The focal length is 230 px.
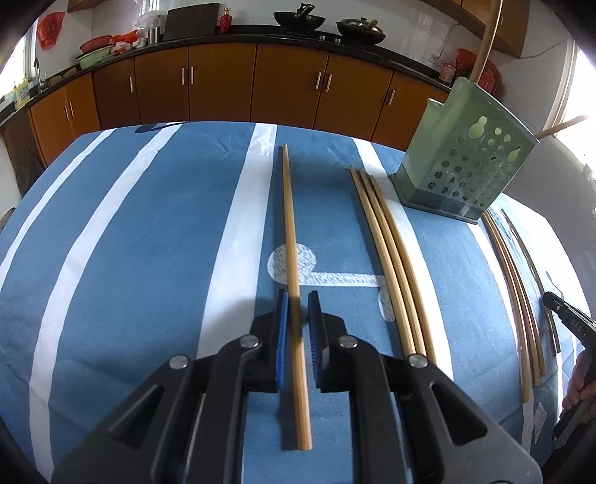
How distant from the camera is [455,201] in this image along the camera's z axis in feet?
0.676

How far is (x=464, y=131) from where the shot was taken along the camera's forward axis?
0.457 feet

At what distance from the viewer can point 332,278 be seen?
146mm

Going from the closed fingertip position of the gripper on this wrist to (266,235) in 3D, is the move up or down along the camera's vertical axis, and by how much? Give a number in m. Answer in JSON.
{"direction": "up", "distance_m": 0.040}

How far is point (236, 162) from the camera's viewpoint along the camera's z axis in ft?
0.691

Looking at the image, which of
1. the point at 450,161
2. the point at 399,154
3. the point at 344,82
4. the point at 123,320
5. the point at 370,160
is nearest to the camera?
the point at 123,320

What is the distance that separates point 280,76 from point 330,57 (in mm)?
291

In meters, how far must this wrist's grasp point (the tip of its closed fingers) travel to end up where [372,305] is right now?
0.050

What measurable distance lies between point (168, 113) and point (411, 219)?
1.476 m

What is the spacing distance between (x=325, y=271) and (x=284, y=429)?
10.0 cm

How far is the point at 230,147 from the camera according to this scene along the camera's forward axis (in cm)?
22.7

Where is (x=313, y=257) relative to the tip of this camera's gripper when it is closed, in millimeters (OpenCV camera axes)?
(11, -25, 23)

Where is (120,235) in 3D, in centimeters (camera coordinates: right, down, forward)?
(-13.4, -0.6, 13.5)

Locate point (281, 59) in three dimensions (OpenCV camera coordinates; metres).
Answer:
(-0.082, -0.953, 0.906)

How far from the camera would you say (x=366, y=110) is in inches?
45.07

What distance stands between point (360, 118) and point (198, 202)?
132.4 cm

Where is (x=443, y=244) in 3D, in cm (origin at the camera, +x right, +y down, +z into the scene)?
(14.2, 0.1, 18.9)

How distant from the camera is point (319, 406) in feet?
0.310

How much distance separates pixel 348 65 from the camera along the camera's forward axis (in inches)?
36.62

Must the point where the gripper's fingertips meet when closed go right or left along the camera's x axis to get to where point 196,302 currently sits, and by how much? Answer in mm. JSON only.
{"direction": "left", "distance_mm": 58}

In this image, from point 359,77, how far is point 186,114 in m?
1.027

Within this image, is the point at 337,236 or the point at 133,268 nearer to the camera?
the point at 133,268

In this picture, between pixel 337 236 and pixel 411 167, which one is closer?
pixel 337 236

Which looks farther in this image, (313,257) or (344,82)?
(344,82)

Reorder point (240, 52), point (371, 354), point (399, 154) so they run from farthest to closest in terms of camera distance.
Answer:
point (240, 52)
point (399, 154)
point (371, 354)

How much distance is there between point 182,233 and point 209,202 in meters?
0.036

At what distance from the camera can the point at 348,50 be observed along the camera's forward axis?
857mm
